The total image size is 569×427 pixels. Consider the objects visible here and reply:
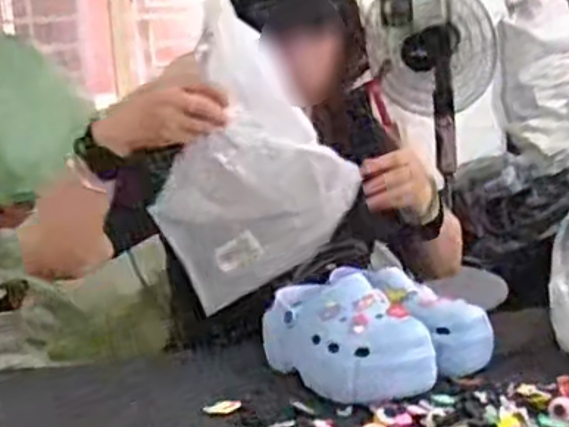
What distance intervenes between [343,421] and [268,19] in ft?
1.561

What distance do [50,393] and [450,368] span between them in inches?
17.40

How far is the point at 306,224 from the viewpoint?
107.4 cm

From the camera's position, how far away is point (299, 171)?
105.3 cm

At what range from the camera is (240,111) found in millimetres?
1045

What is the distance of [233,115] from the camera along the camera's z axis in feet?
3.429

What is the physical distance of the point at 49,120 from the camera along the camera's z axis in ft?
9.427

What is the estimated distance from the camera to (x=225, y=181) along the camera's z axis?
3.515 feet

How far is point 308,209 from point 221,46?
0.692 ft

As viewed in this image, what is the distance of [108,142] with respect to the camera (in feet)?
3.391

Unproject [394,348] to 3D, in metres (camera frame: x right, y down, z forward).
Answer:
(0.114, 0.139, 0.925)

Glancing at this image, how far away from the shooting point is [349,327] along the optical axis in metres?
0.946

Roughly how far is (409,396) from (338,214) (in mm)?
232

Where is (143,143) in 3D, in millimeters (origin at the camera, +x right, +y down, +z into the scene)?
(-159, -78, 1034)

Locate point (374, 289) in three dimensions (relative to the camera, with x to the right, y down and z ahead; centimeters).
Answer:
(10.0, 8.4, 100.0)

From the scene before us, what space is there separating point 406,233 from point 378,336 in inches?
14.85

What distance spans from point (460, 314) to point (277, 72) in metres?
0.347

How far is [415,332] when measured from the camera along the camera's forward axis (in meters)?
0.934
